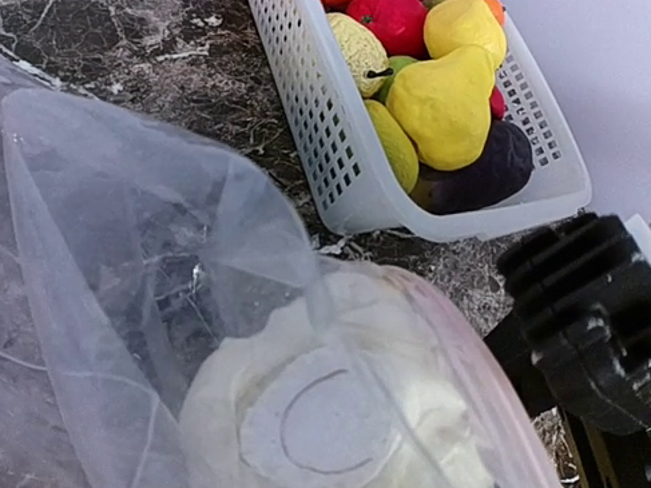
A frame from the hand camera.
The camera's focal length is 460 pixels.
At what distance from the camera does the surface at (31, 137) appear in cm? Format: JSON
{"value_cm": 21.8}
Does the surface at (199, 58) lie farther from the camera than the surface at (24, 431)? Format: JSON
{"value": true}
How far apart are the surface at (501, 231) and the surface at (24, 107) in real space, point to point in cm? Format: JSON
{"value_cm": 28.8}
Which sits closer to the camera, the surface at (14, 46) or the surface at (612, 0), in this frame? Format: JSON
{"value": "surface at (14, 46)"}
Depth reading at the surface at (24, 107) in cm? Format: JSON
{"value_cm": 21.8}
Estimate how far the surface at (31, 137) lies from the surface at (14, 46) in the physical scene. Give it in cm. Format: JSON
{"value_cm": 7.6}
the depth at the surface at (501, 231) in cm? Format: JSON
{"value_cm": 25.2}
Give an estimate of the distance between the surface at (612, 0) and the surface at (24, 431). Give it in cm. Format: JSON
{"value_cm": 77.9}
